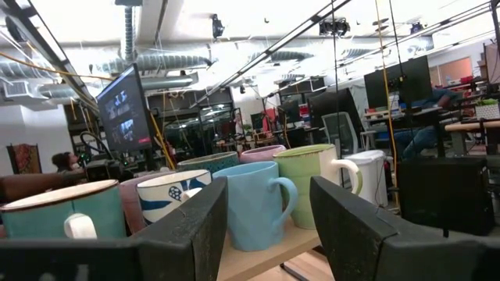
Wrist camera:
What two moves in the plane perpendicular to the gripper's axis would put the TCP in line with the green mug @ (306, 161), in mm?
Shift 64 mm right and 80 mm down.
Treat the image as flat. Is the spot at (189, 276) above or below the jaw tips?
In the image, the spot at (189, 276) is below the jaw tips.
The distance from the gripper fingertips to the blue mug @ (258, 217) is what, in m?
The gap is 0.205 m.
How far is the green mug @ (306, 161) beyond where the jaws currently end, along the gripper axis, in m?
0.197 m ahead.
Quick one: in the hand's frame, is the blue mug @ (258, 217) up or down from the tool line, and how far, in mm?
It's 135 mm down in the gripper's frame.
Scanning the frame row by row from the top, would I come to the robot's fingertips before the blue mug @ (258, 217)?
Yes.
